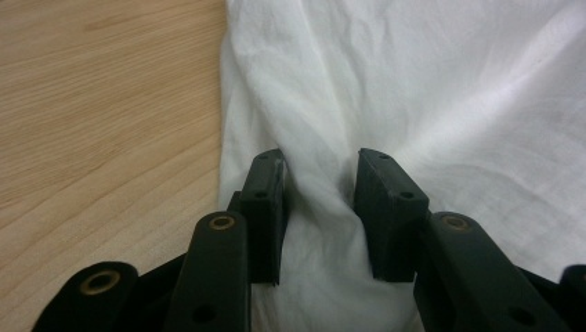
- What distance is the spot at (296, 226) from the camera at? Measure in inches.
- It's roughly 3.8 in from the lens.
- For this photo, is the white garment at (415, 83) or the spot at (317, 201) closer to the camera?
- The spot at (317, 201) is in front.
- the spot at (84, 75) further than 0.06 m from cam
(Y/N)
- Y
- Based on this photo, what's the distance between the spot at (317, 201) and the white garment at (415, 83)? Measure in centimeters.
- My estimate is 7.6 cm.
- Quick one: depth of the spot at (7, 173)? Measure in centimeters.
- 11.9 cm, roughly.
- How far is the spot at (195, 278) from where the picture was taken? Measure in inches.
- 2.2 in or so.
